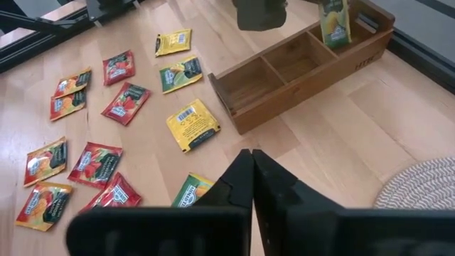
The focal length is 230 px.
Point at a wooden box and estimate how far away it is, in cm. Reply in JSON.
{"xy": [263, 86], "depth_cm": 35.5}
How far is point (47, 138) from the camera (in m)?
0.419
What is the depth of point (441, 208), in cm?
23.0
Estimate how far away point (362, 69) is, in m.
0.339
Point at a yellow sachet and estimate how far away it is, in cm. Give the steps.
Location: (193, 124)
Edge pixels: (174, 137), (210, 113)
Apparent span = √((210 - 174)² + (137 - 113)²) = 43 px
Physical span ≈ 6.6 cm
Depth = focal length × physical span / apparent span = 230 × 6.6 / 43 = 35.3 cm
